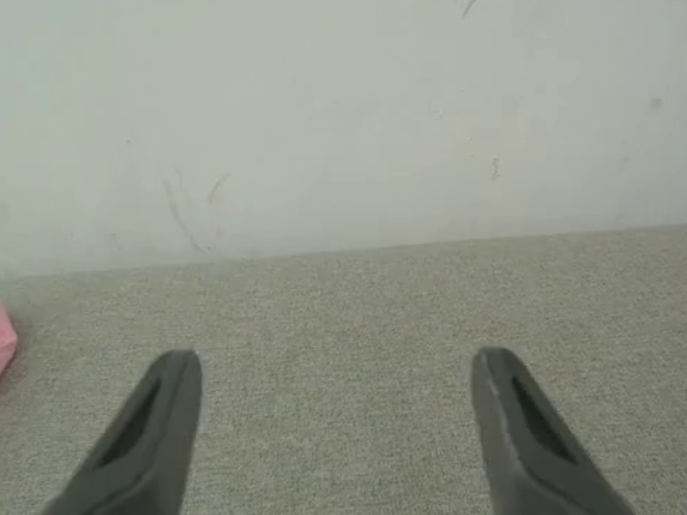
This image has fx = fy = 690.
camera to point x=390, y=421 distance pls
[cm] 29.3 centimeters
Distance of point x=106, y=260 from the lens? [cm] 61.6 centimeters
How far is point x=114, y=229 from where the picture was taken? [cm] 60.0 centimeters
